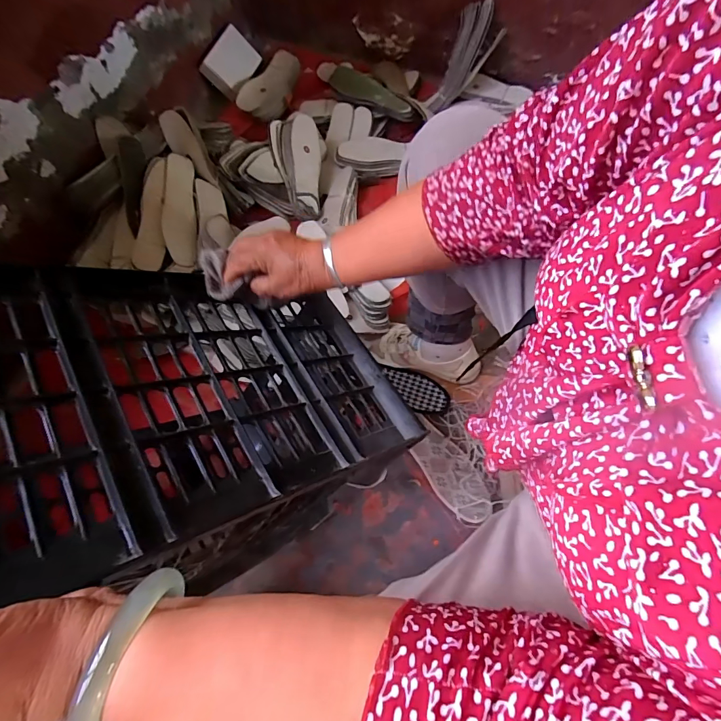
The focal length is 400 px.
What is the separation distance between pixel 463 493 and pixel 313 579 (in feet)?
0.960

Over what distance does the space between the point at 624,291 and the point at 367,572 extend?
0.641 metres

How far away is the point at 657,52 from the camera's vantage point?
0.179 metres

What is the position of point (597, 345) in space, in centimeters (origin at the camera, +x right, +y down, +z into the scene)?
(12.6, -0.8, 21.4)

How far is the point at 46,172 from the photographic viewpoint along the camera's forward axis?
2.481 ft

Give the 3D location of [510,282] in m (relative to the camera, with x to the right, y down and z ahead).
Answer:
(0.162, -0.084, 0.431)

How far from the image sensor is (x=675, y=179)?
17.4 cm

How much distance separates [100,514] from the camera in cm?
27.2

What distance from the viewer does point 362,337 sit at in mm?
771

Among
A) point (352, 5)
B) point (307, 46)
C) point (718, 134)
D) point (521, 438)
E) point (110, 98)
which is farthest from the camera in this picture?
point (307, 46)

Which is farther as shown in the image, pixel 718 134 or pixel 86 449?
pixel 86 449

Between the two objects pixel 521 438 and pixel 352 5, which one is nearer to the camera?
pixel 521 438

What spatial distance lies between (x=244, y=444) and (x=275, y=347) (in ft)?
0.467

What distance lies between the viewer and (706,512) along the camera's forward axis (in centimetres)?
13.9

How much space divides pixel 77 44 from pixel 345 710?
1064 millimetres

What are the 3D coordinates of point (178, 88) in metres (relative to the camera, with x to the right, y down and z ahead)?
(-0.457, -0.682, 1.007)

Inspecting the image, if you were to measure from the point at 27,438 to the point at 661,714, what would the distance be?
0.359 metres

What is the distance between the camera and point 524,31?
0.917 meters

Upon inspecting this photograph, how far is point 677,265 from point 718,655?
13.4 cm

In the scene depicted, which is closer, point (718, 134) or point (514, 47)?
point (718, 134)

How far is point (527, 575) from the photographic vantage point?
0.306 meters

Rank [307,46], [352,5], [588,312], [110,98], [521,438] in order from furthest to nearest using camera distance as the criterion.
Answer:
[307,46] → [352,5] → [110,98] → [521,438] → [588,312]

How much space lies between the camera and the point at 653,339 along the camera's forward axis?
0.165 meters
